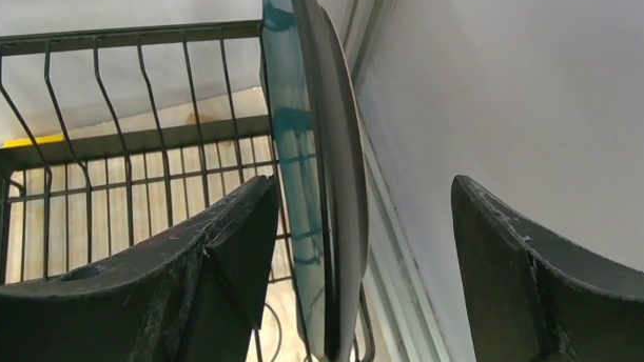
I want to know how far the dish rack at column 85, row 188 is from the camera. (Unit: inches) -> roughly 17.3 inches
With respect to the gripper, is the dish rack located on the left or on the right? -> left
